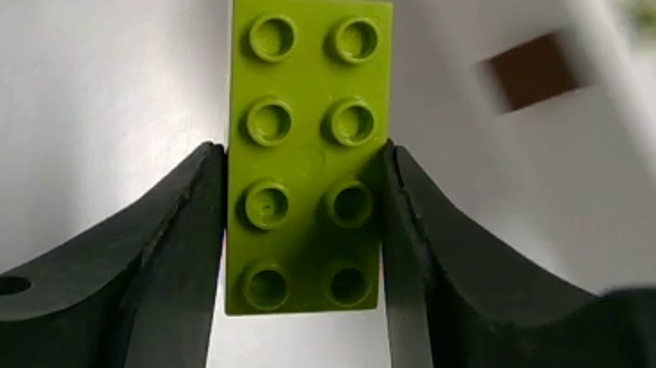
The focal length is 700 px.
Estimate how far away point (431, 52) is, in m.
0.441
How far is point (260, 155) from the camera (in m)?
0.132
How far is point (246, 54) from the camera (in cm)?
13.2
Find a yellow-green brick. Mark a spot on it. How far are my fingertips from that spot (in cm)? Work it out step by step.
Where the fingertips would meet: pixel (305, 162), depth ≈ 14.9 cm
Yellow-green brick: pixel (308, 155), depth ≈ 13.4 cm
Forward = object depth − fingertip depth = 13.4 − 14.9 = -1.5 cm
Right of the fingertips ≈ 0.1 cm
Down from the fingertips ≈ -0.3 cm
Straight-line distance = √(forward² + right² + down²) = √((-1.5)² + 0.1² + (-0.3)²) = 1.5 cm
